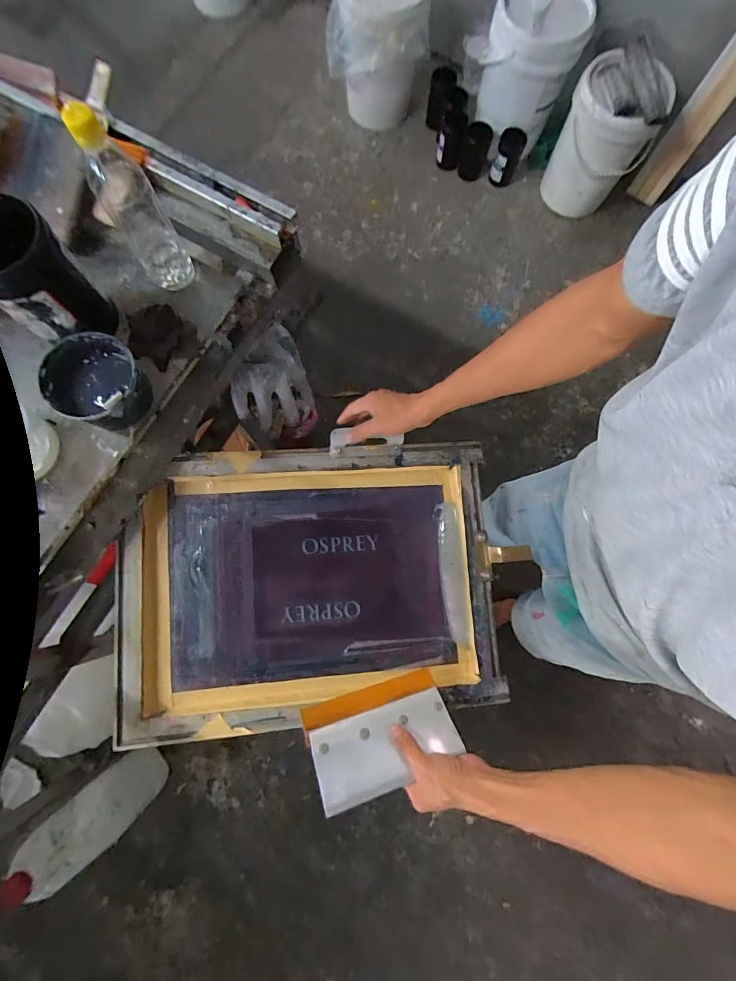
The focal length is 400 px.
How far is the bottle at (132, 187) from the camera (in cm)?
49.3
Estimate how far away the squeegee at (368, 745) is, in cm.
55.4
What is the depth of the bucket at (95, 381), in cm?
53.2
